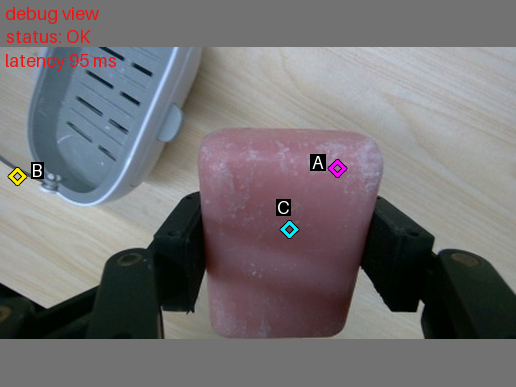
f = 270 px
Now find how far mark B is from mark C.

~23.3 centimetres

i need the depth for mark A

I'd say 7.0 centimetres.

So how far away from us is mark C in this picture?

That's 7.7 centimetres.

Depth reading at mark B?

Mark B sits about 20.3 centimetres away.

